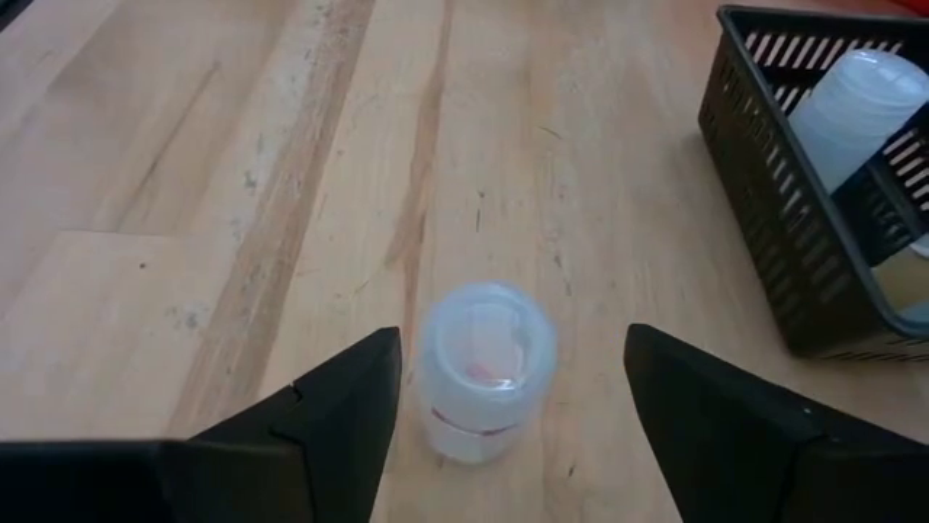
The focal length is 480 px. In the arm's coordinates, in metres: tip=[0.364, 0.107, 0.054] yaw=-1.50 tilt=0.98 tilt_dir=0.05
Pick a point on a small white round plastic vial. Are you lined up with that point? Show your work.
Small white round plastic vial: pixel (488, 356)
Spot straight below the gripper: (512, 347)
Gap right in the picture ≈ -0.006 m
Gap up in the picture ≈ -0.003 m
Picture right, in the arm's axes = (cos(yaw), sin(yaw)) = (cos(-1.50), sin(-1.50)) = (0.071, -0.997)
Picture up, in the arm's axes = (-sin(yaw), cos(yaw)) = (0.997, 0.071)
Move = gap right × picture right + gap up × picture up = -0.006 × (0.071, -0.997) + (-0.003) × (0.997, 0.071) = (-0.003, 0.006) m
Goal = tip + move = (0.364, 0.107) + (-0.003, 0.006) = (0.361, 0.113) m
Length of the move = √((-0.003)² + 0.006²) = 0.007 m
Lined up (within 0.02 m)? 0.007 < 0.02, so yes
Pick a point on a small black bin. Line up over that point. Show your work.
Small black bin: pixel (817, 237)
Spot straight below the gripper: (512, 347)
Gap right in the picture ≈ 0.103 m
Gap up in the picture ≈ 0.047 m
Picture right, in the arm's axes = (cos(yaw), sin(yaw)) = (cos(-1.50), sin(-1.50)) = (0.071, -0.997)
Picture up, in the arm's axes = (-sin(yaw), cos(yaw)) = (0.997, 0.071)
Move = gap right × picture right + gap up × picture up = 0.103 × (0.071, -0.997) + 0.047 × (0.997, 0.071) = (0.054, -0.099) m
Goal = tip + move = (0.364, 0.107) + (0.054, -0.099) = (0.418, 0.008) m
Length of the move = √(0.054² + (-0.099)²) = 0.113 m
Lined up to begin with (within 0.02 m)? 0.113 ≥ 0.02, so no
